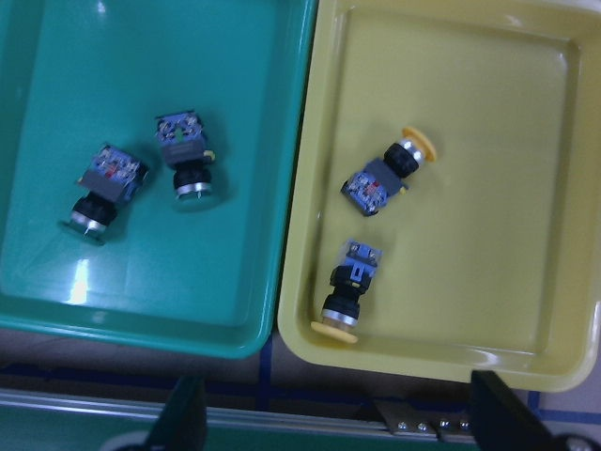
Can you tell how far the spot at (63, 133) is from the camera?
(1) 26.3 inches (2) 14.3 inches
2
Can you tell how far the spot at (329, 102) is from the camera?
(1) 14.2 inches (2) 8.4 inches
1
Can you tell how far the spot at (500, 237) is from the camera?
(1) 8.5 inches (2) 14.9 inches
2
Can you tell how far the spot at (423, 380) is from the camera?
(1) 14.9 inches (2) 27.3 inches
1
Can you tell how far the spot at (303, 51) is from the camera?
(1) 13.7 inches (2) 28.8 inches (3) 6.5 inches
1
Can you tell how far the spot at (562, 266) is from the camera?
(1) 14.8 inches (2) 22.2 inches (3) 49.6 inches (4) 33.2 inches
1
